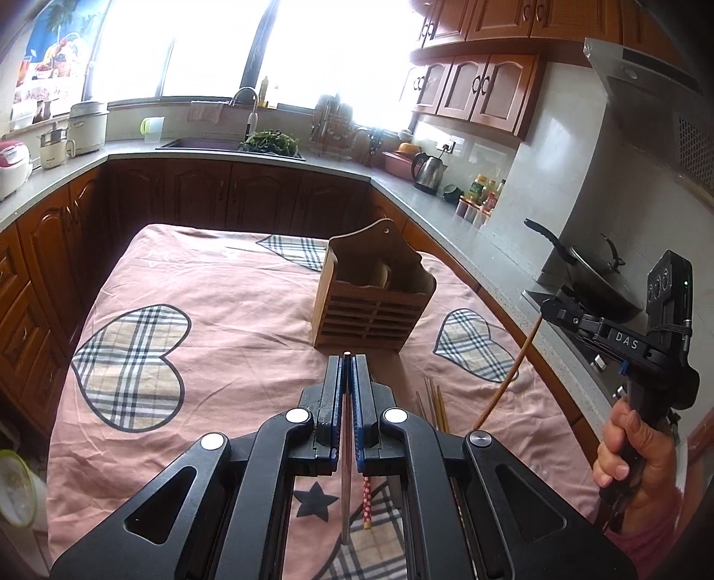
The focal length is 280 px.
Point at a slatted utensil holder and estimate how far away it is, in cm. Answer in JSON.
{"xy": [372, 304], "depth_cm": 36.0}
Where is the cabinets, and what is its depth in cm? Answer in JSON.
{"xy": [196, 191], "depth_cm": 115.6}
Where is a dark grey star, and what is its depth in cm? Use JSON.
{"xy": [314, 499], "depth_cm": 21.3}
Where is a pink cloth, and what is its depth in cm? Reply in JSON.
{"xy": [232, 312], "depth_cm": 39.5}
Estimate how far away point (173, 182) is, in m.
1.083
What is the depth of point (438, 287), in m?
0.643
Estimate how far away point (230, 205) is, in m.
1.260
